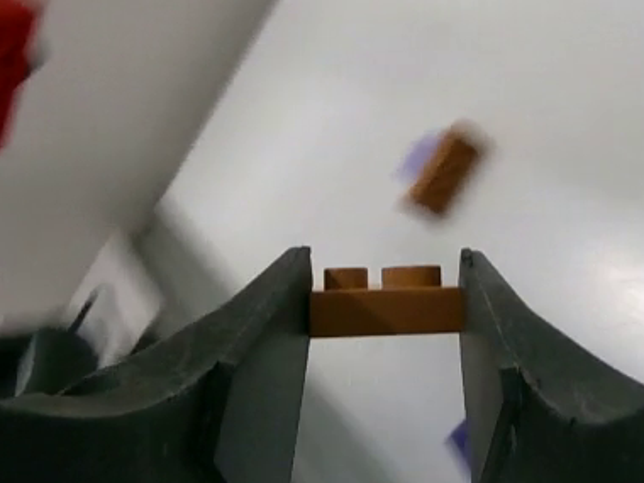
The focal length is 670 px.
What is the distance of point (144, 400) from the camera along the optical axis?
0.239 ft

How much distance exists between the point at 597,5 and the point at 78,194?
24.28 inches

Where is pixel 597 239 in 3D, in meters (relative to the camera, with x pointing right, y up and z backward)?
(0.149, 0.000, -0.347)

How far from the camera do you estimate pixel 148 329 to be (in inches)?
26.85

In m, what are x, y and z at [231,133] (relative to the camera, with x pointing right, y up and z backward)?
(-0.091, 0.111, -0.685)

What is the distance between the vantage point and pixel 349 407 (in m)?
0.448

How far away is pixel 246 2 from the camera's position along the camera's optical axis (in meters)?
0.820

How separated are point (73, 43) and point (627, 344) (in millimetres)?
657

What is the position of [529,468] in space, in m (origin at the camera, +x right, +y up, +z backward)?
(0.018, -0.019, -0.057)

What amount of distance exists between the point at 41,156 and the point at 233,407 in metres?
0.755

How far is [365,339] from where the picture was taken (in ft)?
1.497

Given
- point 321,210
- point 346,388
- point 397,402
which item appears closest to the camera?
point 397,402

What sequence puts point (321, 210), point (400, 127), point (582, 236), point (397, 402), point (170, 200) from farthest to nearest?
point (170, 200) → point (321, 210) → point (400, 127) → point (397, 402) → point (582, 236)

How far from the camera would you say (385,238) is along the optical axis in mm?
471

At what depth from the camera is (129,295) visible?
733 millimetres

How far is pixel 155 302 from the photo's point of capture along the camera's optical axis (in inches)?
27.07

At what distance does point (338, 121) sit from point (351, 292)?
17.06 inches

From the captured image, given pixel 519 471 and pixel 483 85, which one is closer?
pixel 519 471

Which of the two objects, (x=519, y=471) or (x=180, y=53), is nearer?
(x=519, y=471)

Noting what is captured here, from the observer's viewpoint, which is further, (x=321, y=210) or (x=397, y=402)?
(x=321, y=210)

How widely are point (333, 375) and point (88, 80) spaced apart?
19.00 inches

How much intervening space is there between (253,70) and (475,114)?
1.054 feet

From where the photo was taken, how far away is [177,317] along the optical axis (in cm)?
64.7
